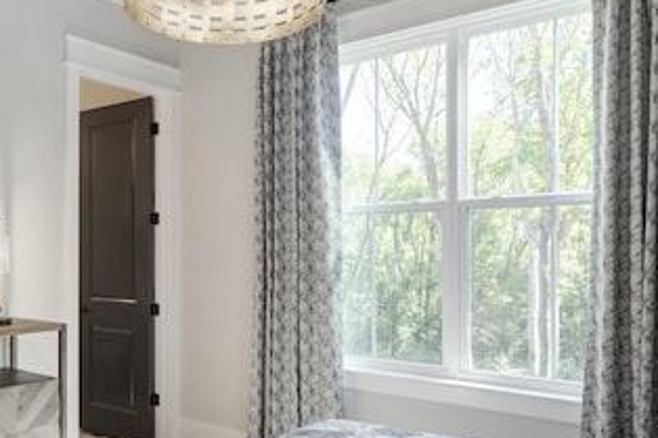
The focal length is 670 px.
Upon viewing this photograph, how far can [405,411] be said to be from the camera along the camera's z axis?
347cm

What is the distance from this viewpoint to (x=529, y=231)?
3329mm

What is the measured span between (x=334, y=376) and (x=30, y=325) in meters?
1.57

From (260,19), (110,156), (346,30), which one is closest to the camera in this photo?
(260,19)

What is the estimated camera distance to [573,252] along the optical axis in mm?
3218

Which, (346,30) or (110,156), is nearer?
(346,30)

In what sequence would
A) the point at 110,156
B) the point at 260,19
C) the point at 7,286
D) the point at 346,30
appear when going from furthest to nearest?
the point at 110,156 → the point at 346,30 → the point at 7,286 → the point at 260,19

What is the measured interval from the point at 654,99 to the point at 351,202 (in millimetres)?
1513

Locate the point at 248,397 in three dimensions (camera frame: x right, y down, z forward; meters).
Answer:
(-0.49, 1.07, 3.91)

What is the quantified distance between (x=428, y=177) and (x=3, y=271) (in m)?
2.21

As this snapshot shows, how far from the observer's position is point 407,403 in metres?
3.47

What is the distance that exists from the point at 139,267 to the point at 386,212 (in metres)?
1.69

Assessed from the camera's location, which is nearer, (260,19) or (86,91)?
(260,19)

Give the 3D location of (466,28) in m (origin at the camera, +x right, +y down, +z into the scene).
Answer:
(0.64, -0.92, 3.49)

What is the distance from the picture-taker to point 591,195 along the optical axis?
122 inches

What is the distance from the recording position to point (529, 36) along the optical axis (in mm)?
3378

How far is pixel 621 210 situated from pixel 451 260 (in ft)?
2.66

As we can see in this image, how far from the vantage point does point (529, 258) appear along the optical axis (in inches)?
131

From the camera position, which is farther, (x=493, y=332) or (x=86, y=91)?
(x=86, y=91)

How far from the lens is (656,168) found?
111 inches

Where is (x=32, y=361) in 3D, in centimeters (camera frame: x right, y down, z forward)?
(-157, 76, 329)

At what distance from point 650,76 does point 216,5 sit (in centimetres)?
181

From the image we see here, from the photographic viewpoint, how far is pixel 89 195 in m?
4.57
